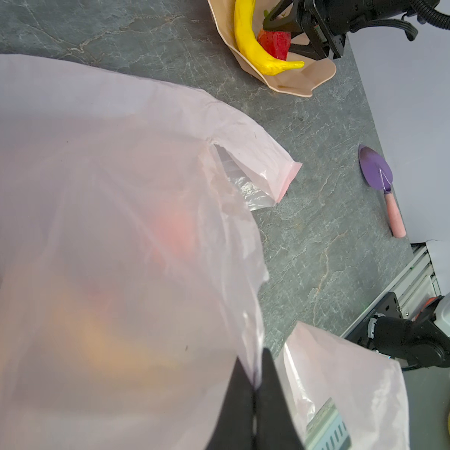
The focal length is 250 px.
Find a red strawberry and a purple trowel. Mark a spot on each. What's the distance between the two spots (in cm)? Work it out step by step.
Red strawberry: at (275, 41), depth ≈ 35.7 cm
Purple trowel: at (375, 167), depth ≈ 54.9 cm
Gap across the image ≈ 27.1 cm
Depth gap = 54.9 − 35.7 = 19.2 cm
Distance = √(gap across the image² + depth gap²) = √(27.1² + 19.2²) = 33.2 cm
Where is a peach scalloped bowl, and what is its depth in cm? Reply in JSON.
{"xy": [295, 81], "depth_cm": 39.7}
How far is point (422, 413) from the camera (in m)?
0.533
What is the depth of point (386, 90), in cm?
59.3
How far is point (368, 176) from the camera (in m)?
0.539
